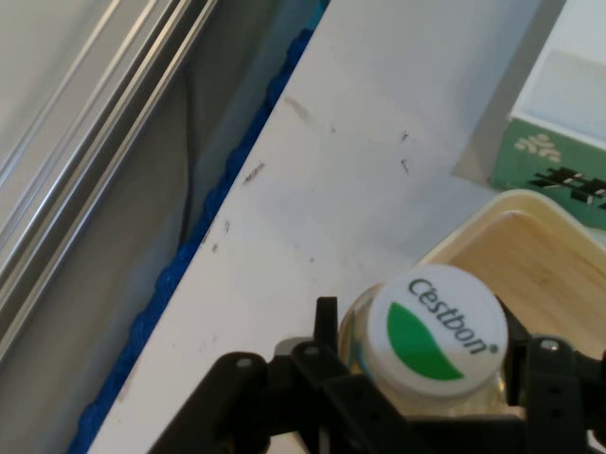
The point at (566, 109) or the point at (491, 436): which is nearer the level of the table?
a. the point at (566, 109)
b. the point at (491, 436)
a
